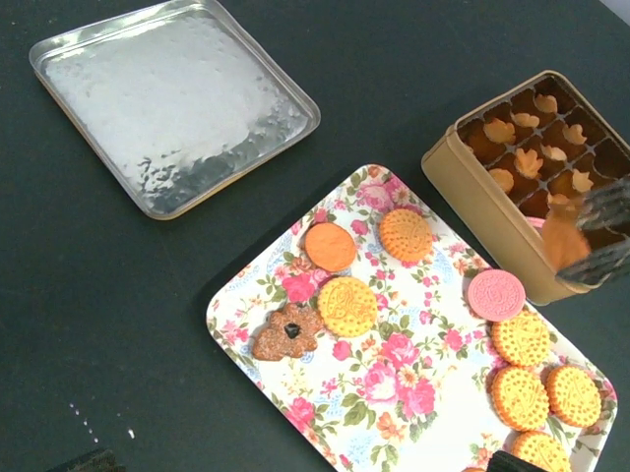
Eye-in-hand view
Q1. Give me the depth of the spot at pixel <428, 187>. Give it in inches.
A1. approximately 16.3 in

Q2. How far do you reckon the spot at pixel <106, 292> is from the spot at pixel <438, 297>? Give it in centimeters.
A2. approximately 25.9 cm

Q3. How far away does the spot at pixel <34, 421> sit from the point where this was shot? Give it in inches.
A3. approximately 9.9 in

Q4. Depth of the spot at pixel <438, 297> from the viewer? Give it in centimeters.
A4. approximately 36.3 cm

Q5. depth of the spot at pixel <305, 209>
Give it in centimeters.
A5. approximately 36.4 cm

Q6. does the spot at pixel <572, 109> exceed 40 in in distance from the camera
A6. no

